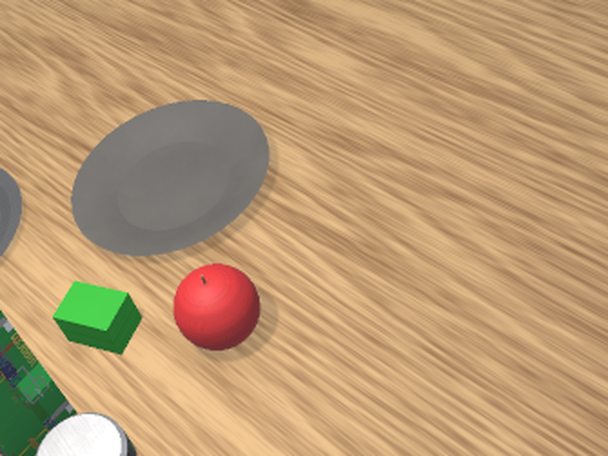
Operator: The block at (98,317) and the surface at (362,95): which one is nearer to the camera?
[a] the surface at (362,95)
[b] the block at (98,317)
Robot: b
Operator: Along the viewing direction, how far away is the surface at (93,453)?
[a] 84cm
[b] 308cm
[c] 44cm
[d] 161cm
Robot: a
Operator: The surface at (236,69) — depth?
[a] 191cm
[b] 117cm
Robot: b
